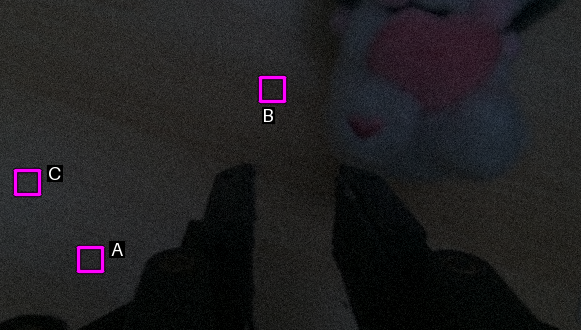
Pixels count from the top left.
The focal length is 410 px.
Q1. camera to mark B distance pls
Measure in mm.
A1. 149 millimetres.

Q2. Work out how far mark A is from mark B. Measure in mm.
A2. 91 millimetres.

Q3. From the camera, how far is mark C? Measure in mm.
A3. 141 millimetres.

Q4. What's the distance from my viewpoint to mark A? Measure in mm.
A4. 142 millimetres.

